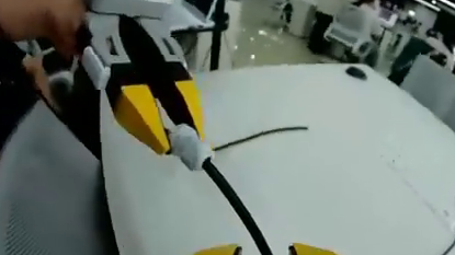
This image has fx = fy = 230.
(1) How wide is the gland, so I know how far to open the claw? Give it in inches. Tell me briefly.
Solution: Just about 0.7 inches.
